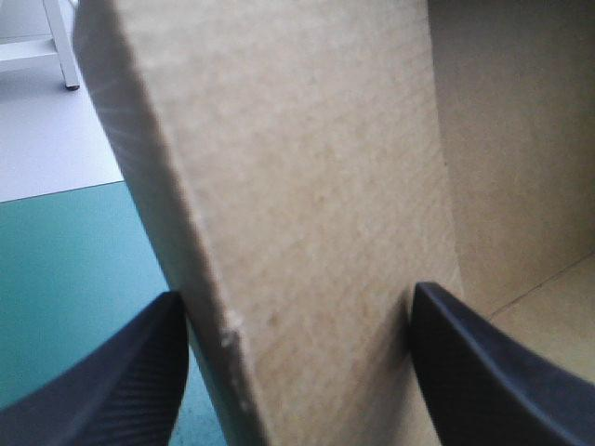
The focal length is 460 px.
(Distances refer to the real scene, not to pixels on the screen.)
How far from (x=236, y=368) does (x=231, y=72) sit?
0.168 ft

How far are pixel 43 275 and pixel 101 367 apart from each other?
0.43 meters

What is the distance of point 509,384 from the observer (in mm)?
72

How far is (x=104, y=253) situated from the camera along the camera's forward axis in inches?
18.70

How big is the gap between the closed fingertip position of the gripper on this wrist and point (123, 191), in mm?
449

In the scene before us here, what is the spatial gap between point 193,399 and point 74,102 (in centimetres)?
142.1

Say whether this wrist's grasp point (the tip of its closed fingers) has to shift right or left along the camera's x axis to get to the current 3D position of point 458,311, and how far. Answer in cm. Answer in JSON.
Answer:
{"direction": "right", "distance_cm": 3.3}

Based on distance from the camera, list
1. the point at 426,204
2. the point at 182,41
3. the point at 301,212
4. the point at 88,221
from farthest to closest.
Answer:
the point at 88,221
the point at 426,204
the point at 301,212
the point at 182,41

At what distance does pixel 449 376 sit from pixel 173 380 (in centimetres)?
6.0

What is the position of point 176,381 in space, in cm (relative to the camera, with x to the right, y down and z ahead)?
(-2.7, 4.2, 10.8)

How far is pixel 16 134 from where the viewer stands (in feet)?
4.74

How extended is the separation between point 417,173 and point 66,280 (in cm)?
41.8

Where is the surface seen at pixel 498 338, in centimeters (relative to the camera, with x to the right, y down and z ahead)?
(3.9, 2.6, 8.7)

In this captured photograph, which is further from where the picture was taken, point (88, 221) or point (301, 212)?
point (88, 221)

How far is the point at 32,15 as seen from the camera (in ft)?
5.68

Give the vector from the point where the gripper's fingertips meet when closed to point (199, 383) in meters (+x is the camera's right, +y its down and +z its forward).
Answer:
(-0.085, 0.131, 0.290)

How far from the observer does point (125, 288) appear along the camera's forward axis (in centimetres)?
45.6

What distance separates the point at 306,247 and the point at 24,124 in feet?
5.40

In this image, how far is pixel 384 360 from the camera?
0.12m

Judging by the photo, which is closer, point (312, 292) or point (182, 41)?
point (182, 41)

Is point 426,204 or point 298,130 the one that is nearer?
point 298,130

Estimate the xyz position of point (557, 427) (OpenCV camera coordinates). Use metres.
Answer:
(0.033, 0.029, 0.059)

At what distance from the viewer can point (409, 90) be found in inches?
4.98

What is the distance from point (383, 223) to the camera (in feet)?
0.38

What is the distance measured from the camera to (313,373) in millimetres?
94

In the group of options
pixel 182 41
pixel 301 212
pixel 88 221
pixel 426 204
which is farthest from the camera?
pixel 88 221

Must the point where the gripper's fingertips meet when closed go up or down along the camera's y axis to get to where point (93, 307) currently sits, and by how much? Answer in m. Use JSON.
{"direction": "down", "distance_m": 0.070}
